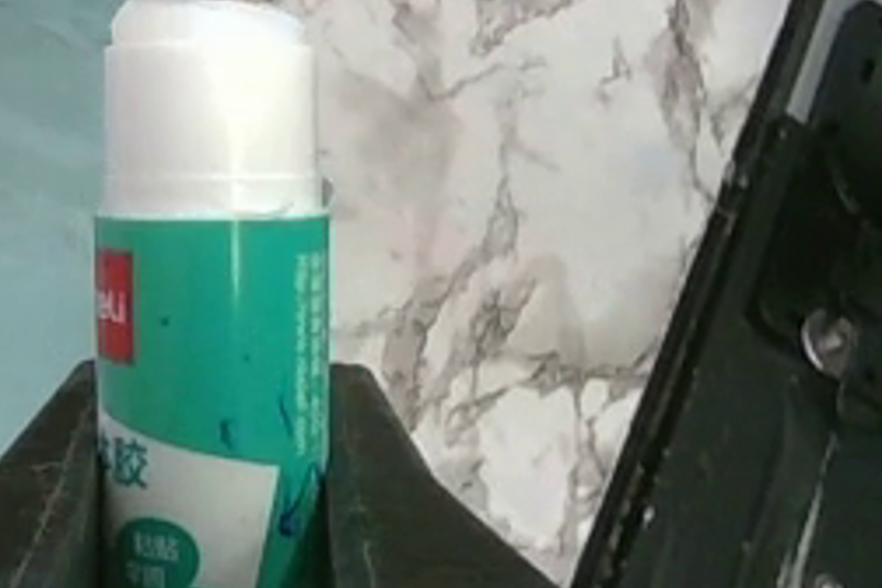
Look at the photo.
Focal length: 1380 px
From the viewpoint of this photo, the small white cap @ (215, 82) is 10.4 centimeters away.
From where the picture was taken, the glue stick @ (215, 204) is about 10.4 centimeters away.
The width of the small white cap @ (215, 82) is 1.6 centimeters.
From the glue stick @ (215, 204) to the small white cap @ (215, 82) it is 0.9 centimeters.
